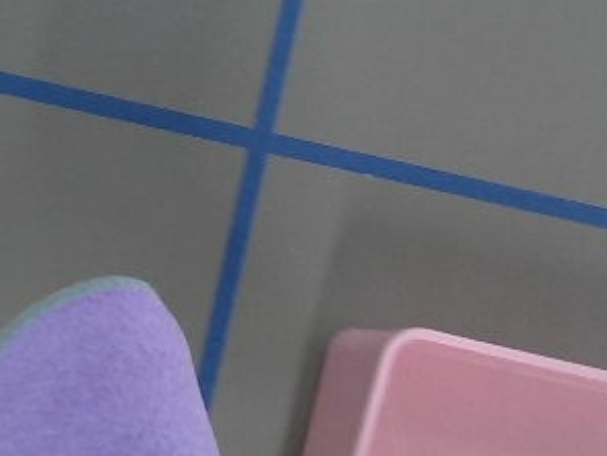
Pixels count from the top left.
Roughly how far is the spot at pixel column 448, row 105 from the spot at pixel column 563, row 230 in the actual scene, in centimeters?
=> 8.8
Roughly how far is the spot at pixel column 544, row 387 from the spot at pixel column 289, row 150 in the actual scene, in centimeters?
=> 17.7
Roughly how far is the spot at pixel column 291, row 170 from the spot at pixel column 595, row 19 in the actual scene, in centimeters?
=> 18.1
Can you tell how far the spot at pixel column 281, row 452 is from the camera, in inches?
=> 18.3
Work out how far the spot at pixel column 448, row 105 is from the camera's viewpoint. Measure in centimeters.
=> 49.4
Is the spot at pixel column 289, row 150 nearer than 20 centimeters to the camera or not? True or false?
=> false
